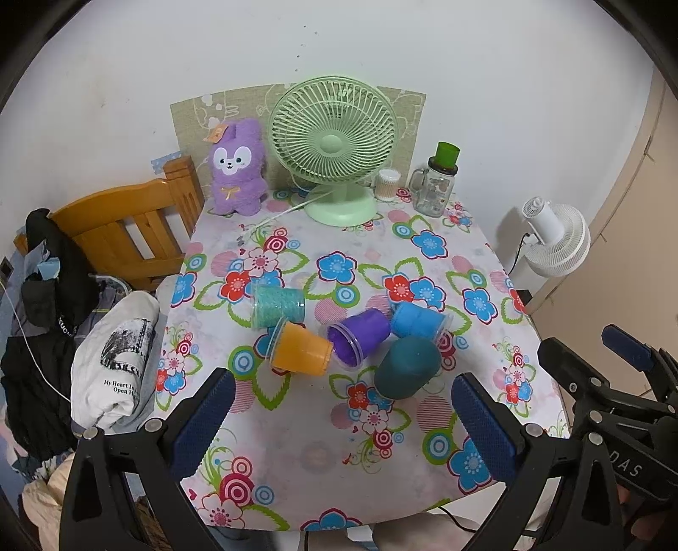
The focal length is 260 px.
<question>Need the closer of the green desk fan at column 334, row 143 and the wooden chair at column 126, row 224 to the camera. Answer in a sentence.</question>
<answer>Weighing the green desk fan at column 334, row 143 against the wooden chair at column 126, row 224 for camera distance, the nearer is the green desk fan.</answer>
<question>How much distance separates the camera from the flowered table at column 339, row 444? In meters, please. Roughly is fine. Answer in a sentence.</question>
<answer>The flowered table at column 339, row 444 has a depth from the camera of 0.31 m.</answer>
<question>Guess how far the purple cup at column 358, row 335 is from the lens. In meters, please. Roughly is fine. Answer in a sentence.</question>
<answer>The purple cup at column 358, row 335 sits 0.34 m from the camera.</answer>
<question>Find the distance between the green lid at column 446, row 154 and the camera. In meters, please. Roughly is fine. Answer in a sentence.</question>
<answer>As far as I can tell, the green lid at column 446, row 154 is 0.48 m from the camera.</answer>
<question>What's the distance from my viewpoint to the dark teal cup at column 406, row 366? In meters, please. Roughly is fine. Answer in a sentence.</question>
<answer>Along the camera's viewing axis, the dark teal cup at column 406, row 366 is 0.28 m out.</answer>
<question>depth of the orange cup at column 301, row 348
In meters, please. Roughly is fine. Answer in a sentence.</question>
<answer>The scene depth at the orange cup at column 301, row 348 is 0.33 m.</answer>
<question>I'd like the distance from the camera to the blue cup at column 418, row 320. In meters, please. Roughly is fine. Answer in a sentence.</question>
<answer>Looking through the camera, the blue cup at column 418, row 320 is about 0.37 m away.</answer>
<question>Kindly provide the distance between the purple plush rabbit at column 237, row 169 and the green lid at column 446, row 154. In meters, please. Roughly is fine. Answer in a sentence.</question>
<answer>Between the purple plush rabbit at column 237, row 169 and the green lid at column 446, row 154, the distance is 0.46 m.</answer>
